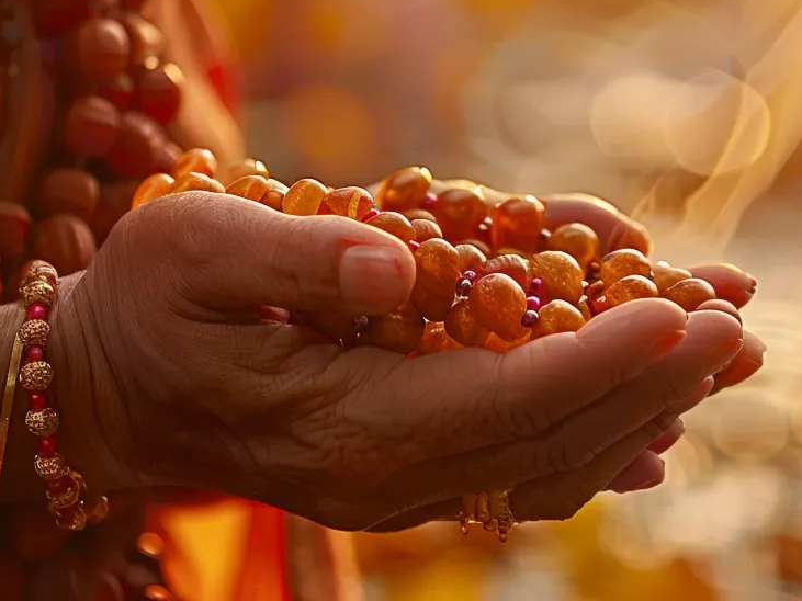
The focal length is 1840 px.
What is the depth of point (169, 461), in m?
0.44
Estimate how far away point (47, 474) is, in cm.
43.0
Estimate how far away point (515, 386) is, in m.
0.41
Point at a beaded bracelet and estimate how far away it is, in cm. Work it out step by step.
Pixel: (45, 409)
Edge pixels: (25, 265), (72, 531)
Size in the image = sqrt((72 - 25)^2 + (531 - 265)^2) = 270 px
Real size: about 6.4 cm
Distance = focal length * real size / size in the image = 1840 * 6.4 / 270 = 43.6 cm
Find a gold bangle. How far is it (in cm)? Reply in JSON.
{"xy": [7, 417], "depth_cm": 43.0}
